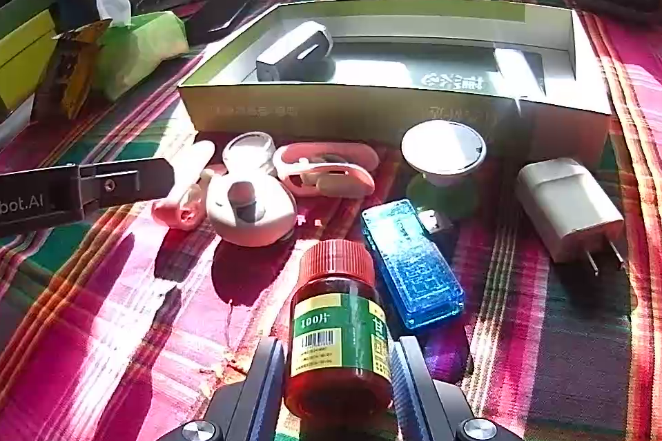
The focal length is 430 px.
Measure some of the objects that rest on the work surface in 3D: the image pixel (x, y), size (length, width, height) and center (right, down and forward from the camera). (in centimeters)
- white power adapter: [575, 219], [4.7, 3.5, 2.0], [9.7, -0.1, 15.3] cm

